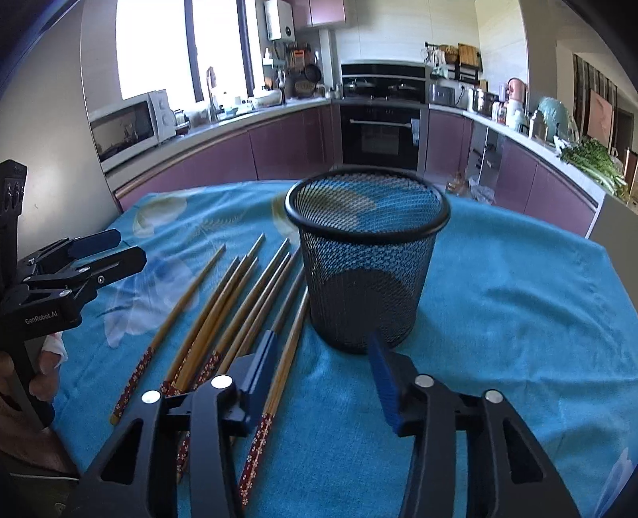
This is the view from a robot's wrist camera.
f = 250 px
What's the distance from my viewpoint to the surface at [375, 458]? Round it.

Close to 0.11 m.

how far away is the bench located at [518, 318] from the camera in this shot
Round it.

Looks like 0.16 m.

Is it the surface at [269, 444] or the surface at [337, 108] that's farther from the camera?

It's the surface at [337, 108].

Let me know the depth of the surface at [300, 478]. Round it.

It's about 0.10 m away.

